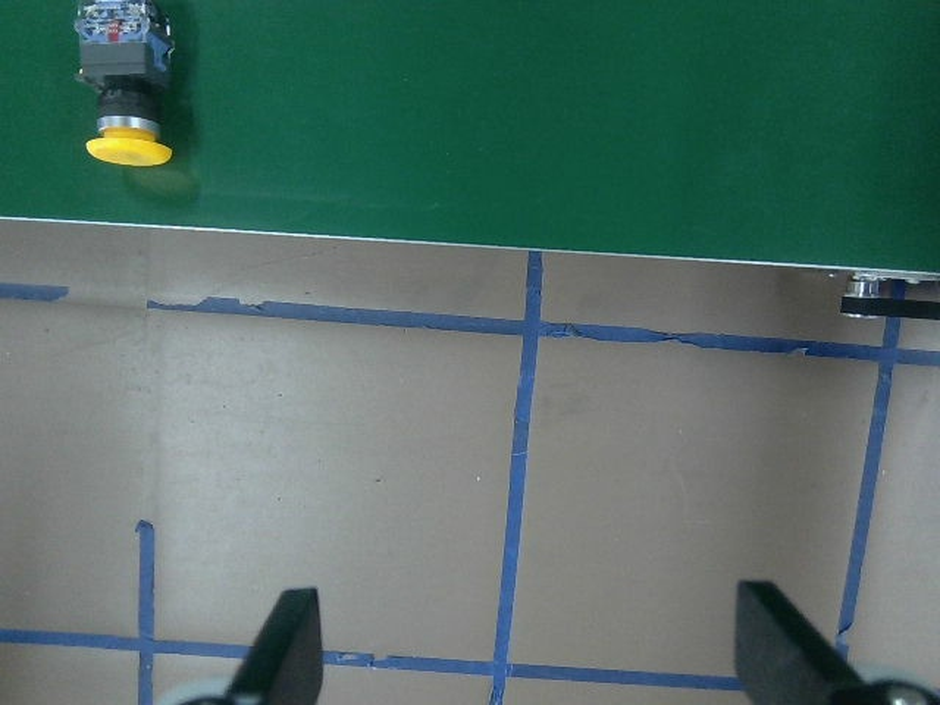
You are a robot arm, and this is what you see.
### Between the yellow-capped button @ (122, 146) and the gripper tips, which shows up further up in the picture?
the yellow-capped button @ (122, 146)

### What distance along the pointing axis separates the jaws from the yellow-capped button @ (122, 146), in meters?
0.196

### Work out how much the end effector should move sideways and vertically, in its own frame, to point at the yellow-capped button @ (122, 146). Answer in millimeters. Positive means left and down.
187, -140

